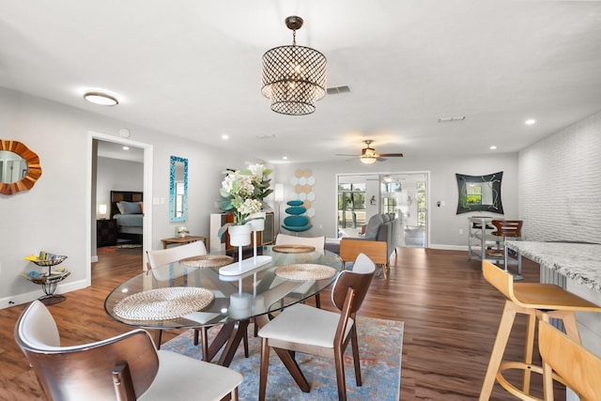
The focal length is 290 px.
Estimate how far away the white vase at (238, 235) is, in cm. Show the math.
Opposite edges: (228, 232), (251, 232)
Real size ~ 14.3 cm
Size in pixels = 251 - 228 = 23 px
Depth = focal length * real size / size in pixels = 290 * 14.3 / 23 = 180.3 cm
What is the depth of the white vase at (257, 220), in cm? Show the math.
Opposite edges: (257, 212), (257, 231)
Real size ~ 12.8 cm
Size in pixels = 231 - 212 = 19 px
Depth = focal length * real size / size in pixels = 290 * 12.8 / 19 = 195.4 cm
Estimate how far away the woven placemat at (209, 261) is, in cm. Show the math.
Opposite edges: (179, 261), (233, 261)
Real size ~ 38.7 cm
Size in pixels = 233 - 179 = 54 px
Depth = focal length * real size / size in pixels = 290 * 38.7 / 54 = 207.8 cm
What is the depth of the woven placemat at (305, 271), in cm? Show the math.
Opposite edges: (275, 272), (336, 272)
Real size ~ 38.3 cm
Size in pixels = 336 - 275 = 61 px
Depth = focal length * real size / size in pixels = 290 * 38.3 / 61 = 182.1 cm
